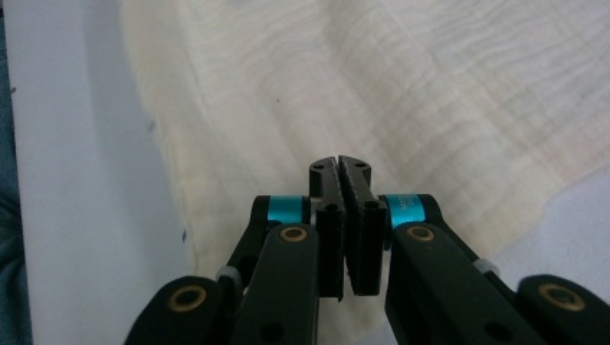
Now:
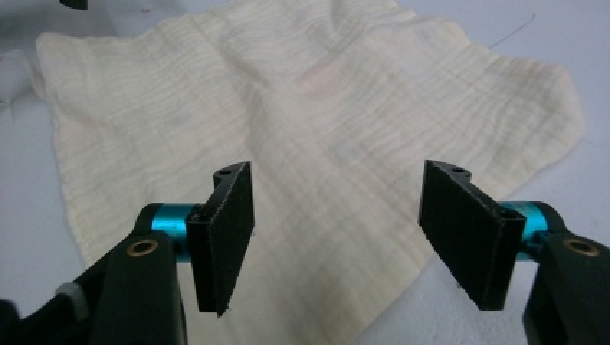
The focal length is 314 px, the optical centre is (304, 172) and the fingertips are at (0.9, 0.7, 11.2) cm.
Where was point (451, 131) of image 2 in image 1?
[585, 51]
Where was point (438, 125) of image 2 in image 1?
[568, 42]
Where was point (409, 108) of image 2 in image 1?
[533, 15]
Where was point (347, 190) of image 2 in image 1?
[448, 102]
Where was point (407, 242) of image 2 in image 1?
[525, 175]
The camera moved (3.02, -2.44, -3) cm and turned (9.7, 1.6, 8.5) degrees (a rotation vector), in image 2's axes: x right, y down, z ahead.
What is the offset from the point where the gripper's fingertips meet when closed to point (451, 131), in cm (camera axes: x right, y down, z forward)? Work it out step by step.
In image 1: (585, 51)
Lens distortion: small
Corrected for the turn = (585, 51) rotated by (-9.7, -1.6, -8.5) degrees = (539, 75)
Disparity in x = 539 - 451 = 88 px
Pixels from centre = 539 - 304 = 235 px
Depth = (focal length * move right - pixels from centre * move ahead) / disparity = (314 * 3.02 - 235 * (-3)) / 88 = (948.28 - (-705)) / 88 = 1653.28 / 88 = 18.8 cm
Right of the camera = (x - centre x) * depth / focal length = (451 - 304) * 18.8 / 314 = 8.8 cm
Down from the camera = (y - centre y) * depth / focal length = (131 - 172) * 18.8 / 314 = -2.5 cm
Offset = (right, down, depth) - fingertips = (8.8, -2.5, 18.8) - (0.9, 0.7, 11.2) = (7.9, -3.2, 7.6) cm
Between the fingers? no
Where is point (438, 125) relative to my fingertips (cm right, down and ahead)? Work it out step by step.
In image 1: (568, 42)
Lens distortion: small
Corrected for the turn = (568, 42) rotated by (-9.7, -1.6, -8.5) degrees = (522, 69)
Disparity in x = 522 - 438 = 84 px
Pixels from centre = 522 - 304 = 218 px
Depth = (focal length * move right - pixels from centre * move ahead) / disparity = (314 * 3.02 - 218 * (-3)) / 84 = (948.28 - (-654)) / 84 = 1602.28 / 84 = 19.1 cm
Right of the camera = (x - centre x) * depth / focal length = (438 - 304) * 19.1 / 314 = 8.2 cm
Down from the camera = (y - centre y) * depth / focal length = (125 - 172) * 19.1 / 314 = -2.9 cm
Offset = (right, down, depth) - fingertips = (8.2, -2.9, 19.1) - (0.9, 0.7, 11.2) = (7.3, -3.6, 7.9) cm
Between the fingers? no
